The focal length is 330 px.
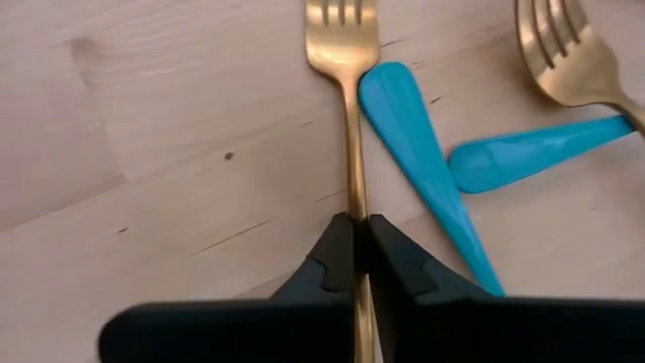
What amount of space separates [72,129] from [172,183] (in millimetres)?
33

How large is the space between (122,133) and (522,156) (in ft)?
0.402

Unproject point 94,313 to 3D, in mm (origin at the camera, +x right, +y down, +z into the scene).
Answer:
(-69, 40, 99)

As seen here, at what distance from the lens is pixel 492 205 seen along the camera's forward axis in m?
0.105

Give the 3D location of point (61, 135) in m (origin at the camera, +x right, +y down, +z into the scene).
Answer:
(-0.077, -0.014, 0.096)

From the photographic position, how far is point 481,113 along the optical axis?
0.104 meters

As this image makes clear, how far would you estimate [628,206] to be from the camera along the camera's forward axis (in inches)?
4.33

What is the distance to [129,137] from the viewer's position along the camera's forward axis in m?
0.098

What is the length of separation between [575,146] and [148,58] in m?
0.134

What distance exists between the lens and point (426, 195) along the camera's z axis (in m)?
0.100

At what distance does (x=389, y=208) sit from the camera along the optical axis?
103 mm

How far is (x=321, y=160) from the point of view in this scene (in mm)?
102

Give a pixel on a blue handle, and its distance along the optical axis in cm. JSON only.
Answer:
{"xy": [423, 165], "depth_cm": 10.0}

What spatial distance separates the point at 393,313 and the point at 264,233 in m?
0.048

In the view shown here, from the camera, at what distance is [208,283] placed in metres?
0.101

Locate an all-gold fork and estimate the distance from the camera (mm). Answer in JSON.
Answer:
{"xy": [351, 120], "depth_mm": 99}
